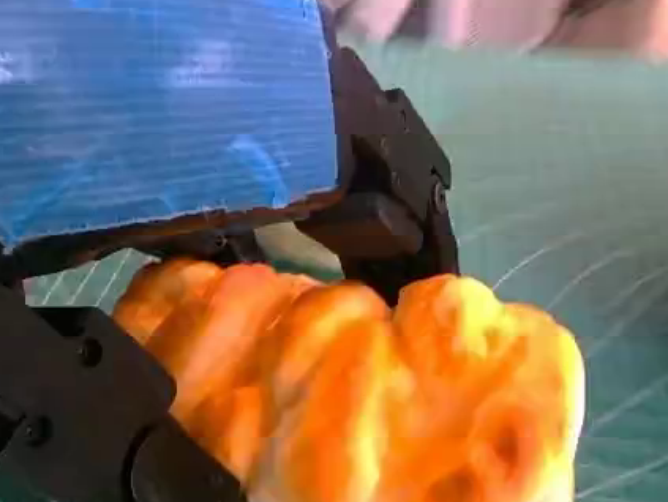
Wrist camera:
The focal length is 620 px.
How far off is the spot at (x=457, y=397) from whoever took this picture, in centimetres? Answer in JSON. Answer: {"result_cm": 10.6}
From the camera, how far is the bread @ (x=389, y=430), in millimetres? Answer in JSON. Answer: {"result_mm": 104}
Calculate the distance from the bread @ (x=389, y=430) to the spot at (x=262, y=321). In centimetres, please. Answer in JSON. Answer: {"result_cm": 3.1}
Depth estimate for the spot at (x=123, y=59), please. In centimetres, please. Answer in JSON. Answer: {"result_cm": 6.3}
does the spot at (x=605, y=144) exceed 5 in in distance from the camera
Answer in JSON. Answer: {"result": true}
